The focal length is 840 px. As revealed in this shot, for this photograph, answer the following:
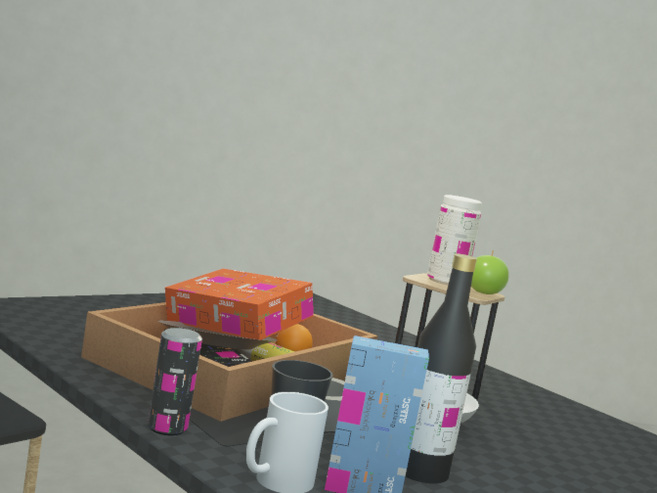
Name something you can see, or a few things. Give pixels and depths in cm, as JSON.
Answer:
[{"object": "can", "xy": [174, 381], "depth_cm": 110.5}, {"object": "mug", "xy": [288, 442], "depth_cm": 100.3}, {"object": "jar", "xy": [454, 235], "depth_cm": 145.0}, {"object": "box", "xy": [240, 303], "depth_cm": 134.9}]

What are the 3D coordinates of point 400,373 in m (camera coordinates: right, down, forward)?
(0.086, 0.152, 1.008)

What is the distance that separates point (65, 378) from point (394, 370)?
21.01 inches

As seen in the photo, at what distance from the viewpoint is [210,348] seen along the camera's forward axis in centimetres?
138.4

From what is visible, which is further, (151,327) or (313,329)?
(313,329)

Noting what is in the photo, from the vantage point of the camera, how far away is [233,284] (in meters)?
1.45

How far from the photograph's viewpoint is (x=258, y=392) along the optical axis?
49.39 inches

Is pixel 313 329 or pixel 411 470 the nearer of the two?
pixel 411 470

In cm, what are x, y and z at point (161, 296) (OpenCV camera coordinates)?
(-35.6, 10.8, 182.2)

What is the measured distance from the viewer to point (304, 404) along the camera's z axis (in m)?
1.07

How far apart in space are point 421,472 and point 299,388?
0.20 meters

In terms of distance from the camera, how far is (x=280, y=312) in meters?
1.38

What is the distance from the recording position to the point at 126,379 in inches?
51.21

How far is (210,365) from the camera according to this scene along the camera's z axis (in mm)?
1204

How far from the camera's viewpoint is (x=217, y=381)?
1.20 meters

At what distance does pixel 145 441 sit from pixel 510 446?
1.826 ft

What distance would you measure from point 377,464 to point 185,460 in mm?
240

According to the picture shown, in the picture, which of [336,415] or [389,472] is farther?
[336,415]
